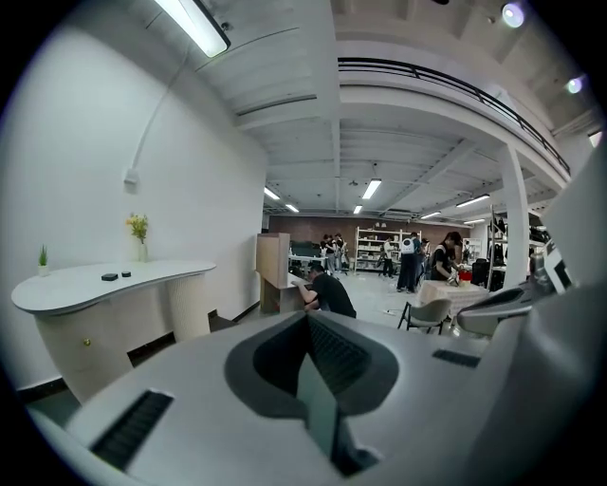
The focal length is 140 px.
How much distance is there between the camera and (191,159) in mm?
973

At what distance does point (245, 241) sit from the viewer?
192.6 centimetres

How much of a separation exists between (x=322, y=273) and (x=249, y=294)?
1238 millimetres

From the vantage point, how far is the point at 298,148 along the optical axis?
2.16 m

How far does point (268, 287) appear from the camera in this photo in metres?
2.12

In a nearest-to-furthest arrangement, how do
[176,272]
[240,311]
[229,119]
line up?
[176,272] < [229,119] < [240,311]

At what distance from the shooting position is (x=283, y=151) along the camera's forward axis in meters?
2.26

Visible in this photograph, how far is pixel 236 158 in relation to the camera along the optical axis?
1544 millimetres

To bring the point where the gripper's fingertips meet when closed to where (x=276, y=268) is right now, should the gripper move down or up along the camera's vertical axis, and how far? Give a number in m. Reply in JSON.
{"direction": "down", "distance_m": 0.202}

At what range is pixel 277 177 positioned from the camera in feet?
10.67

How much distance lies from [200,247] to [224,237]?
34.2 cm

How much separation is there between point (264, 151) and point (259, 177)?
1.569 feet

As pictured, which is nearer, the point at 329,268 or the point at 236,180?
the point at 236,180

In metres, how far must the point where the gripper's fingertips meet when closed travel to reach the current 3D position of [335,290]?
1.49

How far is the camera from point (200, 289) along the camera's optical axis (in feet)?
2.67

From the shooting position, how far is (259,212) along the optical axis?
223.7cm

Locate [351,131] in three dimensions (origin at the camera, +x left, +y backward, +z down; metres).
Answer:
(-0.651, -1.631, -1.572)

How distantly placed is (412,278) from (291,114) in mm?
3973

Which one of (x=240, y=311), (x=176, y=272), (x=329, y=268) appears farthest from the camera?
(x=329, y=268)

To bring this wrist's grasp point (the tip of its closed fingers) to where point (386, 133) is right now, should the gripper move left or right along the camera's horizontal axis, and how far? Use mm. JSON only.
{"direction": "right", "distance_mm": 1124}

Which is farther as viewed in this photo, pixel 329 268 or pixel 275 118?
pixel 329 268

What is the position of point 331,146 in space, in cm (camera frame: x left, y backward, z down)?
(-43.9, -204.1, -159.5)

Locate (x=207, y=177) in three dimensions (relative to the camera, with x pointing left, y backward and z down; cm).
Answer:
(96.6, -119.2, -66.6)

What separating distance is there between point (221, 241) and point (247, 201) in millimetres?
703

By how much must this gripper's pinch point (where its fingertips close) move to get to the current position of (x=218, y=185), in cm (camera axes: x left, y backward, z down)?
(93.4, -124.2, -69.5)

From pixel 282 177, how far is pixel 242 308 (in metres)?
2.90
